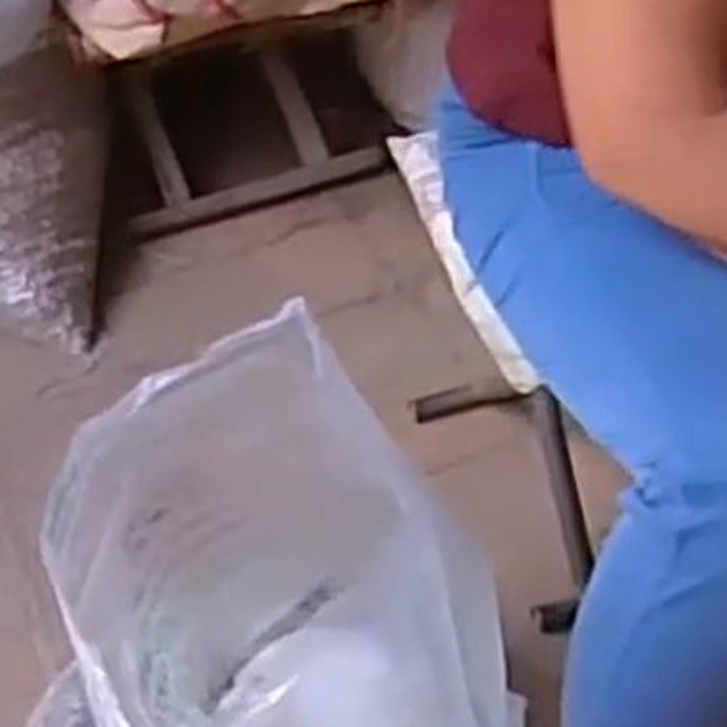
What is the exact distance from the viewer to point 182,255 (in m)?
1.385

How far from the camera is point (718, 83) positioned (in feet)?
2.206

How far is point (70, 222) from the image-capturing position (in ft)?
4.311

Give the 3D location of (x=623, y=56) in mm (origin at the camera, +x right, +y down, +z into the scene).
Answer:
(127, -150, 682)

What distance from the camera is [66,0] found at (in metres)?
1.269

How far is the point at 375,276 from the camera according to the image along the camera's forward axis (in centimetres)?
142.5

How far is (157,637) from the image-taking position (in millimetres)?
900

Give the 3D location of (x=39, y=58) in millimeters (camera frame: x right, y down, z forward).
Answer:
(-306, -288, 1285)

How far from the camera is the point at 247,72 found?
144.3 centimetres

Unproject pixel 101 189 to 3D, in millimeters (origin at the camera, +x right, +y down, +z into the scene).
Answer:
(-257, -170, 1337)

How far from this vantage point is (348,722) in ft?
2.322

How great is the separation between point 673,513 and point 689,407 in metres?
0.053

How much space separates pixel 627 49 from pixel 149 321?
750mm

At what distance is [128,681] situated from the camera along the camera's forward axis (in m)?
0.826
